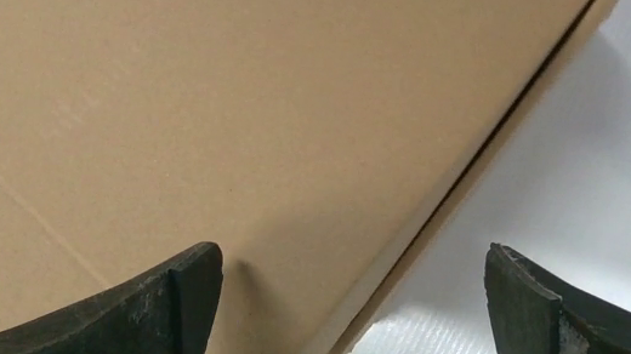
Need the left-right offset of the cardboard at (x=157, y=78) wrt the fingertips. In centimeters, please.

Left by 6.6 centimeters

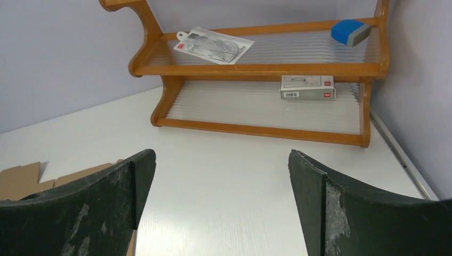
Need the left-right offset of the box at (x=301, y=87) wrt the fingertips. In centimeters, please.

Right by 16.2 centimeters

